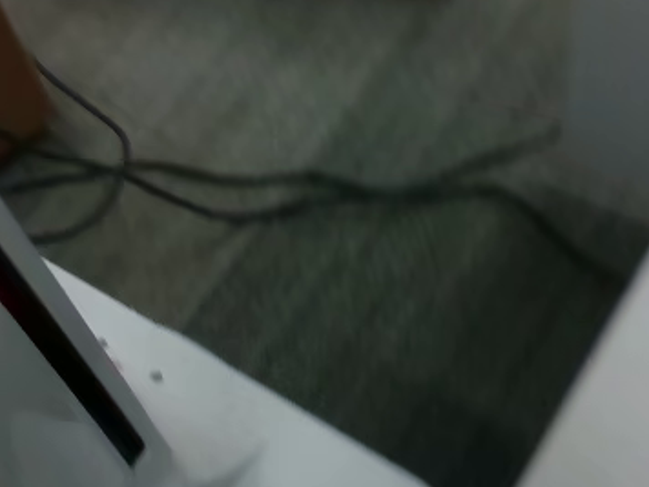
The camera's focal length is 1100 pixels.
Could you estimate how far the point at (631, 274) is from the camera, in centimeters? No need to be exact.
It's roughly 120 cm from the lens.
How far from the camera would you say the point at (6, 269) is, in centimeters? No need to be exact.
The camera is 51 cm from the point at (6, 269).
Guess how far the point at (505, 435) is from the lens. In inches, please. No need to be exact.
Close to 44 in.
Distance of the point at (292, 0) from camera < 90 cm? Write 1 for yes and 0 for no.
0
